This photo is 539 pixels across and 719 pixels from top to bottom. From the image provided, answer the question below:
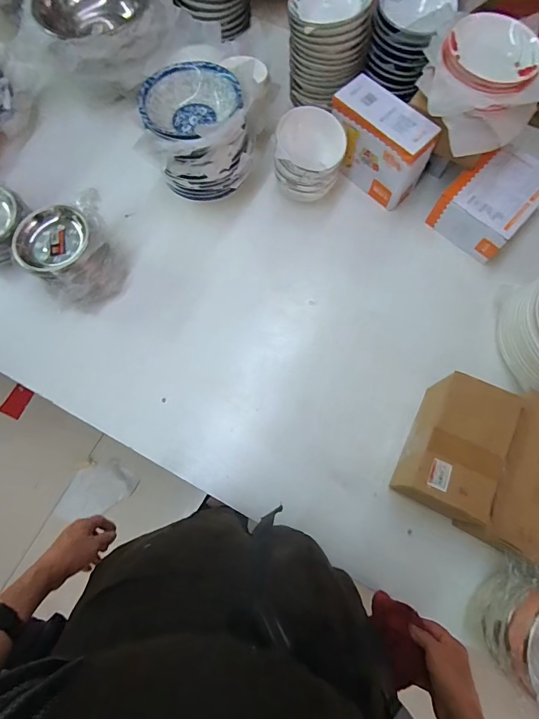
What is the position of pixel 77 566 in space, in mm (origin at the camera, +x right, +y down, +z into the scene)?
(-258, 278, 508)

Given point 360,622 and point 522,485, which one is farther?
point 522,485

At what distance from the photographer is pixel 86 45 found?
89.5 centimetres

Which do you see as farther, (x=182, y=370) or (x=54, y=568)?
(x=182, y=370)

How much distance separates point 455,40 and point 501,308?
0.536 metres

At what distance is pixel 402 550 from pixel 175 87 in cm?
104.4

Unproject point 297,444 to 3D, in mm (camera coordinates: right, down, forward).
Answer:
(58, 179, 802)

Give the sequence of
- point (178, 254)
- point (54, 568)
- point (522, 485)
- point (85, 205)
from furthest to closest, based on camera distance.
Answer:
point (178, 254) > point (85, 205) > point (522, 485) > point (54, 568)

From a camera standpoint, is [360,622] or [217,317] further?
[217,317]

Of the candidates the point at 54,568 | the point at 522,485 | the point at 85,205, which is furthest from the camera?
the point at 85,205

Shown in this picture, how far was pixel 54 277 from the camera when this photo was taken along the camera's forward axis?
77.8cm

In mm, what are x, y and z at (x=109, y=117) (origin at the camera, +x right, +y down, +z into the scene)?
(-430, -649, 1014)

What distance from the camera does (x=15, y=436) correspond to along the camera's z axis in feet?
4.533

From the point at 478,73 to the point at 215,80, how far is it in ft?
1.705

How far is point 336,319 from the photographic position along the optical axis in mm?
858

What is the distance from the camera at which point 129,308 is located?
34.37 inches

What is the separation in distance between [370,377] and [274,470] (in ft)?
0.935

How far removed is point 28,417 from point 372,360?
1.225 meters

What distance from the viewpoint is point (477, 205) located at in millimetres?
820

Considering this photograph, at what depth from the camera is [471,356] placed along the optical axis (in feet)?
2.663

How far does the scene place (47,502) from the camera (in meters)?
1.339

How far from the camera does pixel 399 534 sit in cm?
73.0

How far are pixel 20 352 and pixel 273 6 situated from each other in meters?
1.159
